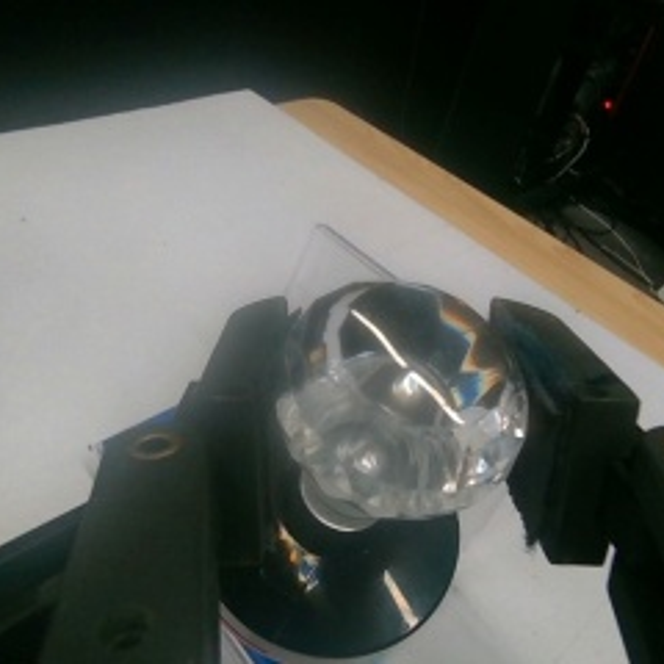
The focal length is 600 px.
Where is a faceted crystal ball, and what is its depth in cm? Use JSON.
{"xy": [402, 402], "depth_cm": 7.9}
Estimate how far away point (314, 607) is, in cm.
9.9
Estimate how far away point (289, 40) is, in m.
1.229
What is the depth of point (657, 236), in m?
1.807
